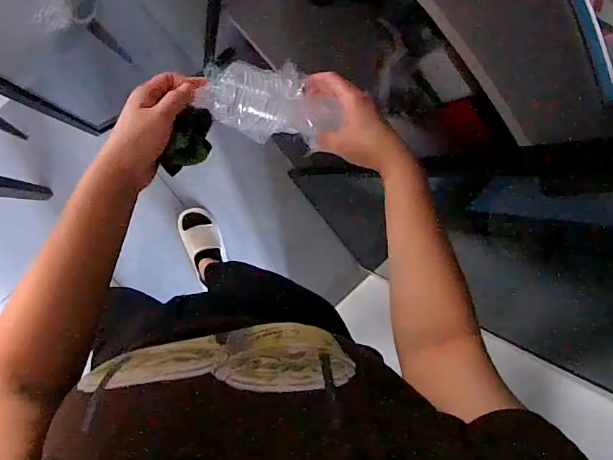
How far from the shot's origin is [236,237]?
4.419 feet

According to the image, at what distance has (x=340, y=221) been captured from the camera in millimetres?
1410

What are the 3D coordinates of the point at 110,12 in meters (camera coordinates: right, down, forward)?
(-0.579, -0.654, 1.116)

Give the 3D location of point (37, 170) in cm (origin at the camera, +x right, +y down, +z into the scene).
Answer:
(-86.1, -17.4, 121.8)

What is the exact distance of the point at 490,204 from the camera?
2.525 ft

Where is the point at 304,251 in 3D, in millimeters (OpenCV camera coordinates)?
(-4, 70, 1430)

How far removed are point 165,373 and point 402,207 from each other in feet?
0.94

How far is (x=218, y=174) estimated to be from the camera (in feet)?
4.28

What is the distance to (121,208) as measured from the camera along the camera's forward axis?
13.66 inches

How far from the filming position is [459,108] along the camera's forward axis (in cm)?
79.0

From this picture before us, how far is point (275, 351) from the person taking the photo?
260 mm

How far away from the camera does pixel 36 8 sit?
752 millimetres

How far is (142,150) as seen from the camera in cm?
35.0
